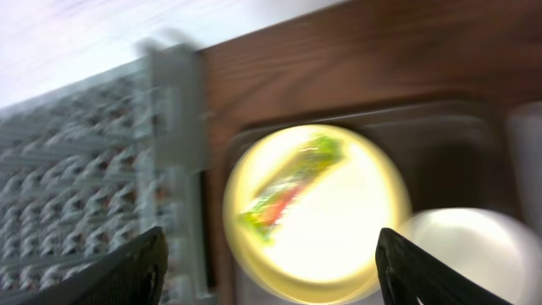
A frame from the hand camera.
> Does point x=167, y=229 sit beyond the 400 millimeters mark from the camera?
no
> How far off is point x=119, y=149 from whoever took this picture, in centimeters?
approx. 40.6 centimeters
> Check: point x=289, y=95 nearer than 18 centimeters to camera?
no
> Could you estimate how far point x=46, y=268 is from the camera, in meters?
approx. 0.439 meters
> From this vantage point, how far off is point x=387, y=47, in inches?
approx. 11.8 inches
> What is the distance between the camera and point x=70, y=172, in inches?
approx. 17.3 inches
